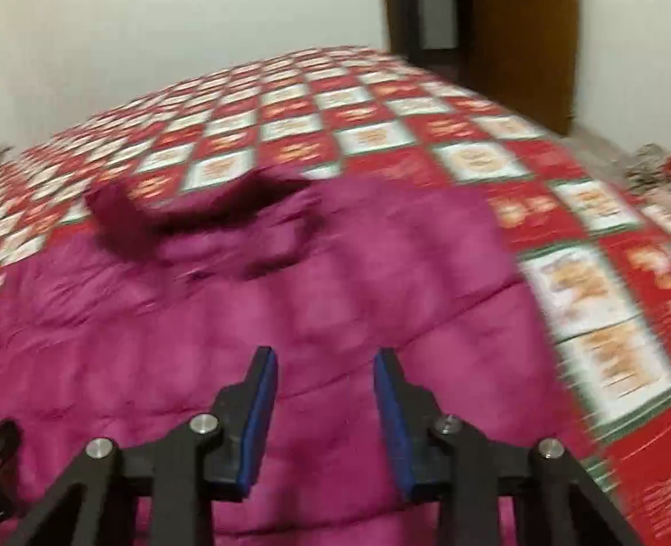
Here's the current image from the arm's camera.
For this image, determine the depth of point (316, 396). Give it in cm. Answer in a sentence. I'd estimate 15.3 cm.
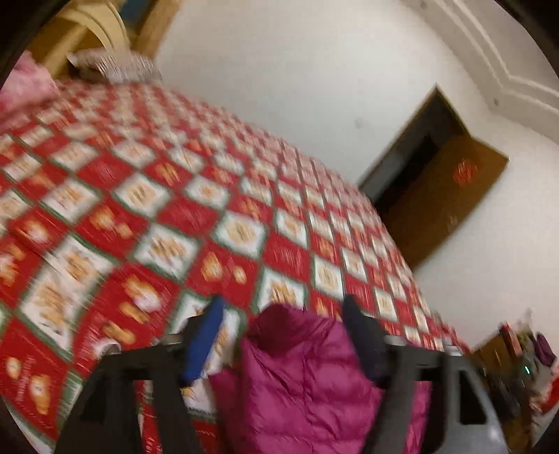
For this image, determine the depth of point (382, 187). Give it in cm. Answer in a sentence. I'd estimate 386.0 cm.
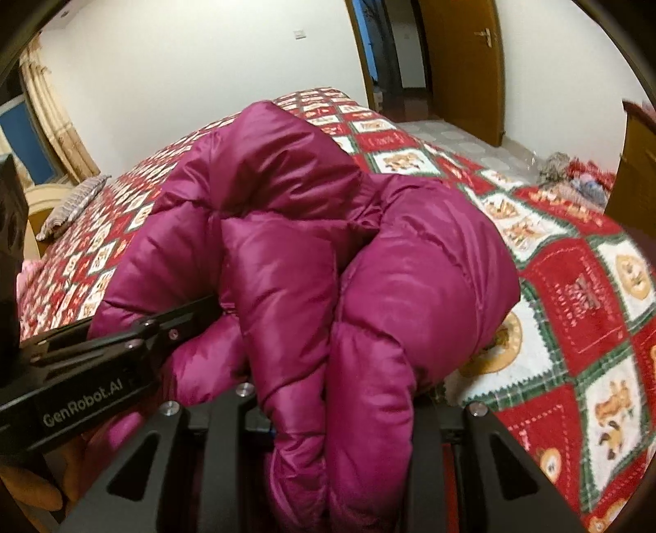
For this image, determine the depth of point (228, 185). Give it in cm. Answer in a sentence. I'd estimate 11.9 cm.
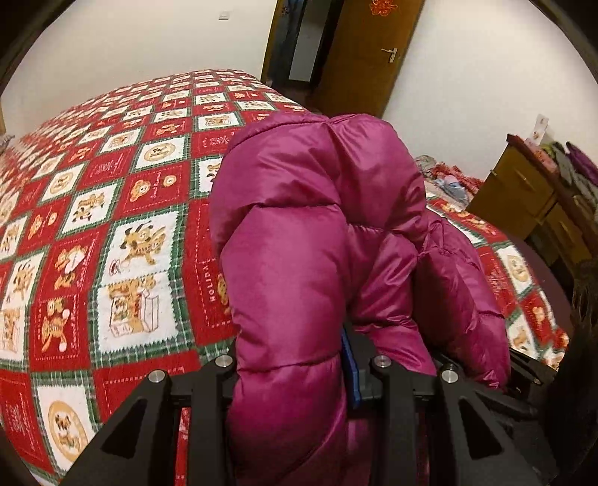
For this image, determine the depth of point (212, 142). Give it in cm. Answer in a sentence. I'd estimate 25.2 cm.
